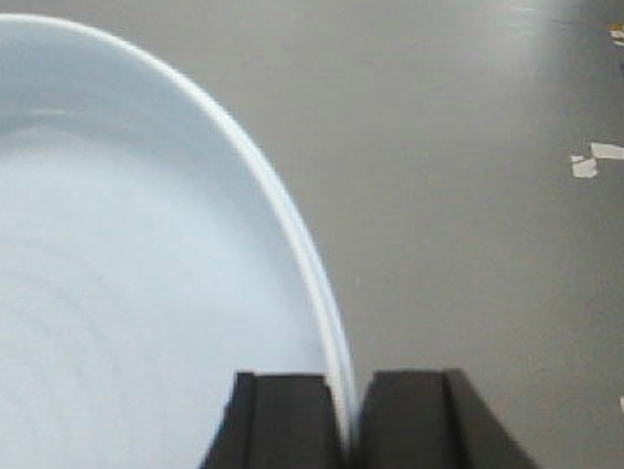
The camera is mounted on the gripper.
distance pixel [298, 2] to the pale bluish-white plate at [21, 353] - 2.143 meters
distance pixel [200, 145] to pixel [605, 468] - 1.248 meters
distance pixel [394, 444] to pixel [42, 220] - 0.099 meters
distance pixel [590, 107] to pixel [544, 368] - 0.686 meters
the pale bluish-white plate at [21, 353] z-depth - 0.170 meters
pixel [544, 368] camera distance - 1.274 meters
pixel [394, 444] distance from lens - 0.101 meters
